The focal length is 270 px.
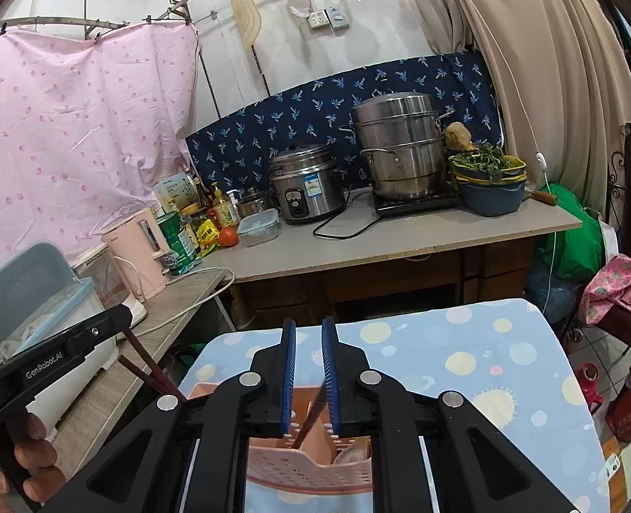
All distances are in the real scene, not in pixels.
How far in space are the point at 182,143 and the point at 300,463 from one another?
138.6cm

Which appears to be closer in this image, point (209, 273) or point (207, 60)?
point (209, 273)

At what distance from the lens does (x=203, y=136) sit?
1140 millimetres

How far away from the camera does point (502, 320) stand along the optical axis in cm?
36.4

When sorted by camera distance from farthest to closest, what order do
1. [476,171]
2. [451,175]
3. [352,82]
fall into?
[352,82] > [451,175] > [476,171]

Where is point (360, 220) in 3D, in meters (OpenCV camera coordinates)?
(0.144, -0.115, 0.852)

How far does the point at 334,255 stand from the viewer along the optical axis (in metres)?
0.687

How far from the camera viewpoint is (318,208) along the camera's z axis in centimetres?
92.7

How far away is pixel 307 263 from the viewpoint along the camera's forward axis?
0.694 meters

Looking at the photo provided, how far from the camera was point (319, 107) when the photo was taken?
1.003 m

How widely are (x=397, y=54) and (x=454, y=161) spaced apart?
0.684m

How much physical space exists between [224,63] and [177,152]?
1.700ft

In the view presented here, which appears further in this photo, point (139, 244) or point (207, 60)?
point (207, 60)

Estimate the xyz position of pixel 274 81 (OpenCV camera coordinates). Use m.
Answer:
(-0.187, -0.829, 1.068)

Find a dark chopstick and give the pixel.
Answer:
(312, 415)

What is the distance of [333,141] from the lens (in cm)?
107.7

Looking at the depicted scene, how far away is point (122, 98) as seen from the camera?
29.48 inches

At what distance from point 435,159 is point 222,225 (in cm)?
86.6
